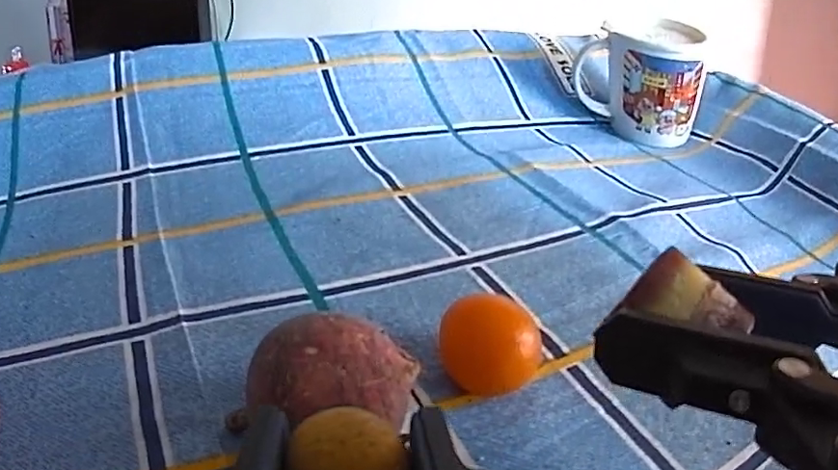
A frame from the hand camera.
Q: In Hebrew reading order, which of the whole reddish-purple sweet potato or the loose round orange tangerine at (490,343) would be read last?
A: the whole reddish-purple sweet potato
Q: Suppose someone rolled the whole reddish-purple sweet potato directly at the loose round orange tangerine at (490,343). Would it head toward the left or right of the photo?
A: right
